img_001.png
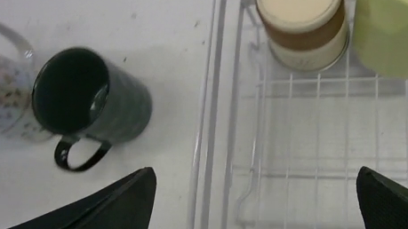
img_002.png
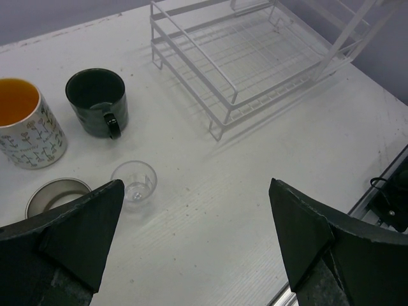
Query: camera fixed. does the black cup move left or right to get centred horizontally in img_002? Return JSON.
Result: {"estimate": "right"}
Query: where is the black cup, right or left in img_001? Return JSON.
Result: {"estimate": "left"}
